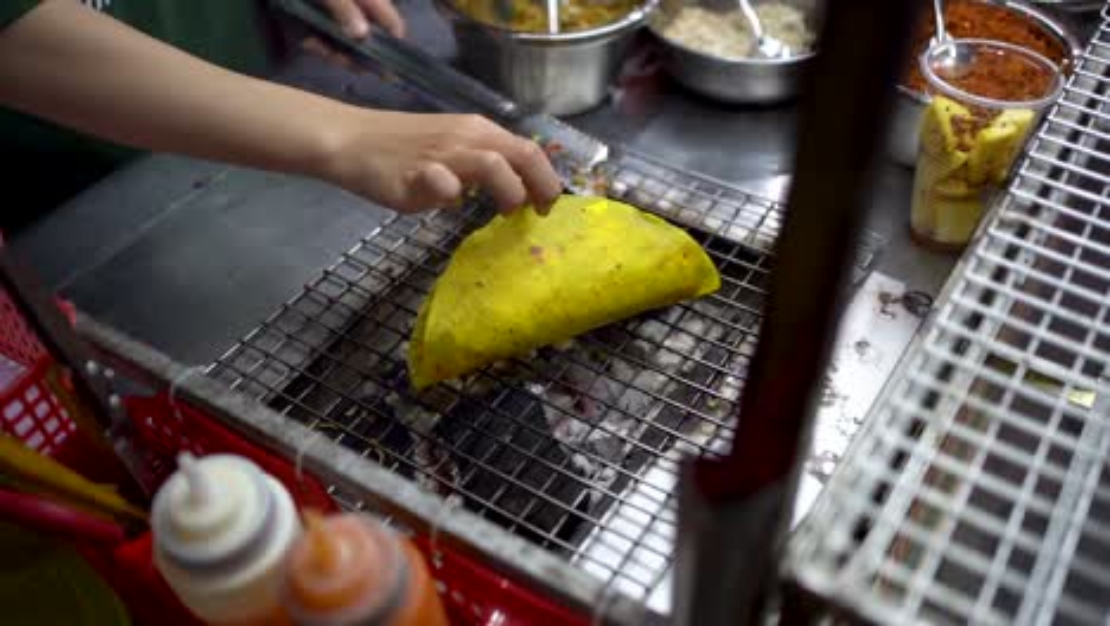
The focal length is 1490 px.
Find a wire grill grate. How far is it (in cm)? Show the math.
Position in the image: (534, 406)
Endpoints: (217, 378), (866, 269)
Size in the image = sqrt((866 - 217)^2 + (378 - 269)^2) = 658 px
Real size ≈ 39.8 cm
Distance from the camera = focal length * real size / size in the image = 1490 * 39.8 / 658 = 90.1 cm
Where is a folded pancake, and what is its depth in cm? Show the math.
Position in the image: (551, 283)
Endpoints: (413, 330), (691, 238)
Size in the image = sqrt((691 - 413)^2 + (330 - 238)^2) = 293 px
Real size ≈ 17.9 cm
Distance from the camera = focal length * real size / size in the image = 1490 * 17.9 / 293 = 91.0 cm
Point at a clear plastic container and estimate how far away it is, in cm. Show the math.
Position in the image: (973, 131)
Endpoints: (930, 245), (1009, 43)
Size in the image = sqrt((1009 - 930)^2 + (245 - 43)^2) = 217 px
Real size ≈ 13.8 cm
Distance from the camera = focal length * real size / size in the image = 1490 * 13.8 / 217 = 94.8 cm
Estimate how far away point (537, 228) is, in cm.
92.7
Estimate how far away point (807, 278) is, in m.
0.526
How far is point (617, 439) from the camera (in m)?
0.872
